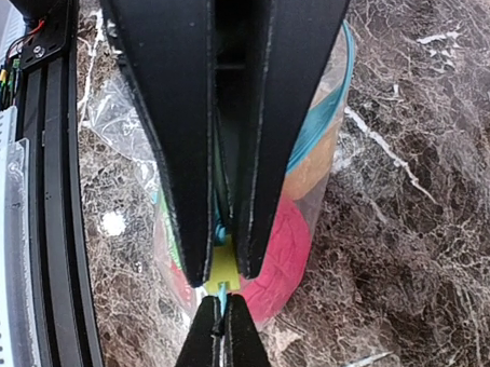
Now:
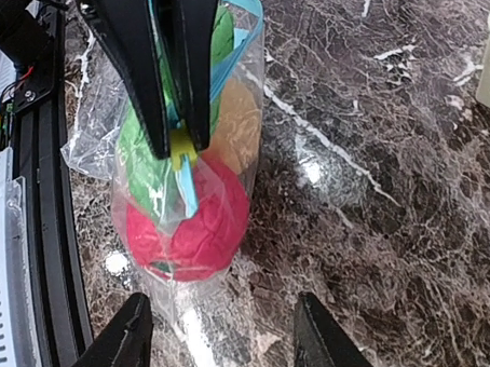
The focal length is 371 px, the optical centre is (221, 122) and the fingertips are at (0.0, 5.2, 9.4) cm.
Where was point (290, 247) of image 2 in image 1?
[319, 239]
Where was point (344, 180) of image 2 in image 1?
[381, 170]
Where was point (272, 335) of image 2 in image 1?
[292, 332]
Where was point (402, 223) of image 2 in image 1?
[437, 223]
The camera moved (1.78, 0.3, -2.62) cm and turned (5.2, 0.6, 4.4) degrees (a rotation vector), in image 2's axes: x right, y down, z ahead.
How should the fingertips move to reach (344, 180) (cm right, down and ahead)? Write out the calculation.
In image 1: (381, 170)
Lens distortion: too large to triangulate
Depth ~ 24.9 cm
Right of the camera ~ 8.7 cm
Down from the camera ~ 4.1 cm
Offset = (right, down, depth) - fingertips = (8.7, 4.1, 24.9) - (0.0, 5.2, 9.4) = (8.7, -1.1, 15.5) cm
Between the fingers? no
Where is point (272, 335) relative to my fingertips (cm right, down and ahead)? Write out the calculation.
In image 1: (292, 332)
Lens distortion: too large to triangulate
Depth ~ 20.7 cm
Right of the camera ~ 3.2 cm
Down from the camera ~ 13.5 cm
Offset = (right, down, depth) - fingertips = (3.2, 13.5, 20.7) - (0.0, 5.2, 9.4) = (3.2, 8.3, 11.3) cm
Between the fingers? no
